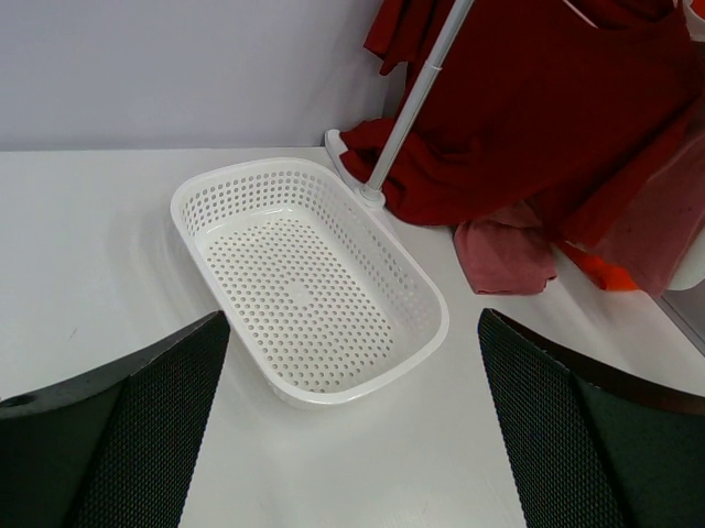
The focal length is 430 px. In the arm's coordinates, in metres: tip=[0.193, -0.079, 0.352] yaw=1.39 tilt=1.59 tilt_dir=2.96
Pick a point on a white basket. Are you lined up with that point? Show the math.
White basket: at (334, 310)
Spot straight below the gripper: (272, 519)
Gap right in the image ≈ 0.053 m
Gap up in the image ≈ 0.251 m
Image right, in the arm's axes = (cos(yaw), sin(yaw)) = (cos(1.39), sin(1.39)) = (0.180, 0.984)
Image up, in the arm's axes = (-sin(yaw), cos(yaw)) = (-0.984, 0.180)
Move = gap right * image right + gap up * image up = 0.053 * (0.180, 0.984) + 0.251 * (-0.984, 0.180) = (-0.237, 0.097) m
New position = tip + move = (0.193, -0.079) + (-0.237, 0.097) = (-0.044, 0.018) m
Distance to move = sqrt((-0.237)^2 + 0.097^2) = 0.256 m
Lined up (within 0.02 m)? 0.256 >= 0.02, so no
